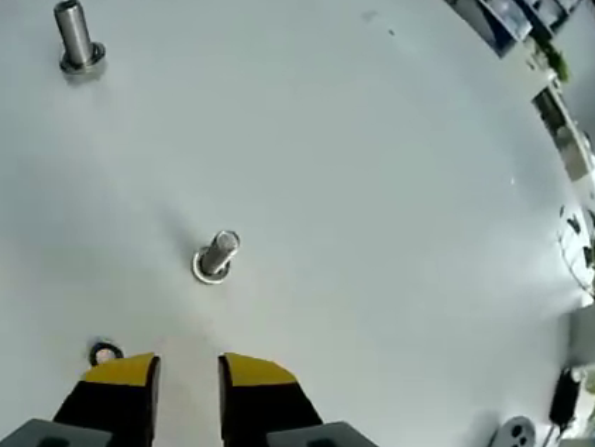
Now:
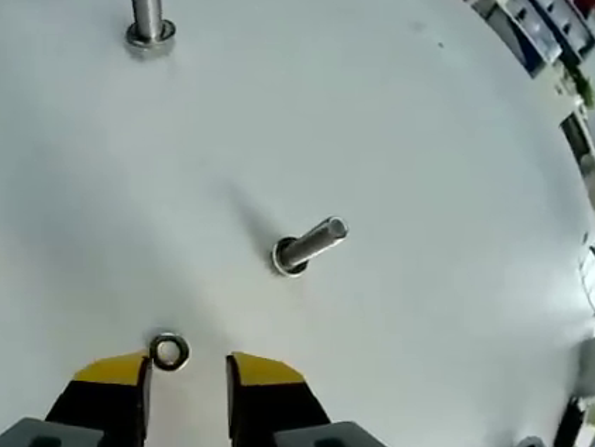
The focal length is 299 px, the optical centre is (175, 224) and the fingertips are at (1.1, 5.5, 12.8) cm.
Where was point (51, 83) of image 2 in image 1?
out of view
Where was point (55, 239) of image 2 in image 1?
[6, 260]
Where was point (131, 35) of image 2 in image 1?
[65, 62]
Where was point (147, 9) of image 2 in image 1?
[74, 36]
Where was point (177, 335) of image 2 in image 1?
[112, 343]
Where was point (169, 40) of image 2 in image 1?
[100, 62]
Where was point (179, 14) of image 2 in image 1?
[114, 33]
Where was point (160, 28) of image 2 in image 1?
[90, 52]
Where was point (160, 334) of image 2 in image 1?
[98, 342]
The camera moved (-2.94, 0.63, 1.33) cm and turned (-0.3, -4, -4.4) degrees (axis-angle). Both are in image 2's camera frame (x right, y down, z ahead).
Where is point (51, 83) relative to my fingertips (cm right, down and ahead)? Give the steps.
Same point in image 1: out of view, so can't triangulate
Estimated depth ≈ 19.2 cm
Right of the camera ≈ -9.3 cm
Down from the camera ≈ -10.5 cm
Offset = (right, down, depth) - fingertips = (-9.3, -10.5, 19.2) - (1.1, 5.5, 12.8) = (-10.4, -16.0, 6.4) cm
Between the fingers? no
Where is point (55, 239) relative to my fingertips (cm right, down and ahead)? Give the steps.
Same point in image 1: (6, 260)
Lens distortion: too large to triangulate
Estimated depth ≈ 15.6 cm
Right of the camera ≈ -6.6 cm
Down from the camera ≈ 0.8 cm
Offset = (right, down, depth) - fingertips = (-6.6, 0.8, 15.6) - (1.1, 5.5, 12.8) = (-7.7, -4.7, 2.8) cm
Between the fingers? no
